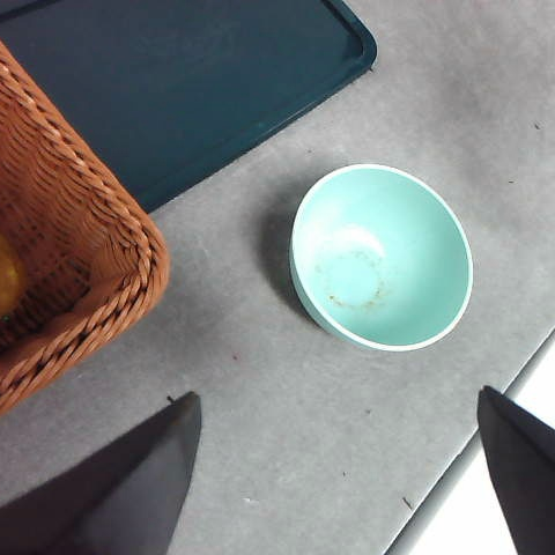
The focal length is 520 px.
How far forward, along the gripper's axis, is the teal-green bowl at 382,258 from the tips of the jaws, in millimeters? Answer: 255 mm from the fingertips.
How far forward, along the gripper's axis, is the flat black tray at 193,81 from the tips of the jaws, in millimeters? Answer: 285 mm from the fingertips.
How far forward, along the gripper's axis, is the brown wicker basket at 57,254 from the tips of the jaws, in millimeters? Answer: 176 mm from the fingertips.
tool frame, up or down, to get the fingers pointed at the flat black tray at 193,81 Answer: To aim directly at the flat black tray at 193,81, the end effector must shift, in its own frame, up.
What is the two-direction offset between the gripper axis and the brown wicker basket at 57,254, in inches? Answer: It's 6.3 in to the left and 0.8 in down.
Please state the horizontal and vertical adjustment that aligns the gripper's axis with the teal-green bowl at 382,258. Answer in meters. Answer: Aligning the claw with the teal-green bowl at 382,258 in the gripper frame takes 0.028 m to the right and 0.048 m down.
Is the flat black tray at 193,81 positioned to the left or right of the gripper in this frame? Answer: From what I can see, left.
